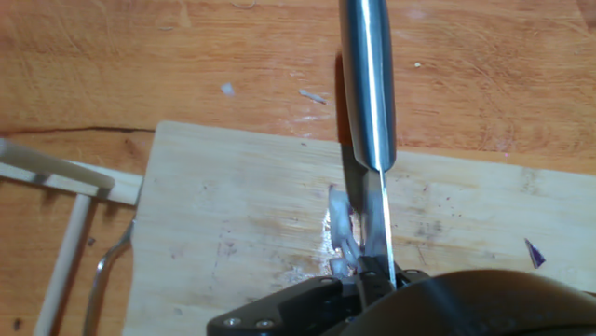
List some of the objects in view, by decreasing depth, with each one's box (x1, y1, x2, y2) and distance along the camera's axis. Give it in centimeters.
1. metal fork: [82, 218, 136, 336], 27.6 cm
2. wooden cutting board: [124, 122, 596, 336], 26.2 cm

